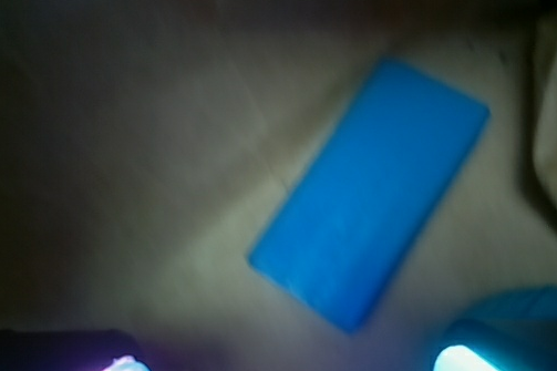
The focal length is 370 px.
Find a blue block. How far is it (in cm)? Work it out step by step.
Position in the image: (347, 225)
Edge pixels: (299, 299), (436, 81)
Size in the image = sqrt((436 - 299)^2 + (299 - 81)^2) = 257 px
Actual size ≈ 6.2 cm
Depth = focal length * actual size / size in the image = 370 * 6.2 / 257 = 8.9 cm
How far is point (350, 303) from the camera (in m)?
0.082
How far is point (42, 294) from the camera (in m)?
0.092
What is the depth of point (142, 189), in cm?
9.2
